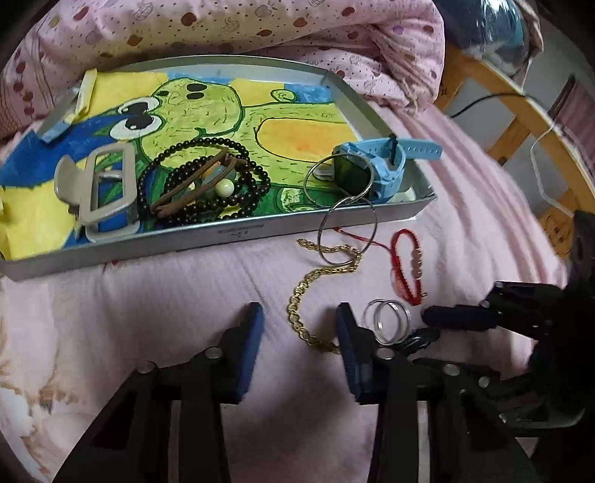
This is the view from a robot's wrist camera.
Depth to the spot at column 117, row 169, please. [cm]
about 13.0 centimeters

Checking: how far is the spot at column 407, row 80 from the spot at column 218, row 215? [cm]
about 38.9 centimeters

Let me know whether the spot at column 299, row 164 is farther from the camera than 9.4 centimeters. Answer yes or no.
yes

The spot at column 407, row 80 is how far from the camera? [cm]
about 29.7 centimeters

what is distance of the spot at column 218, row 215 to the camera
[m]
about 0.135 meters

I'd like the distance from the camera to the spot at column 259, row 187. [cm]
about 15.7 centimeters

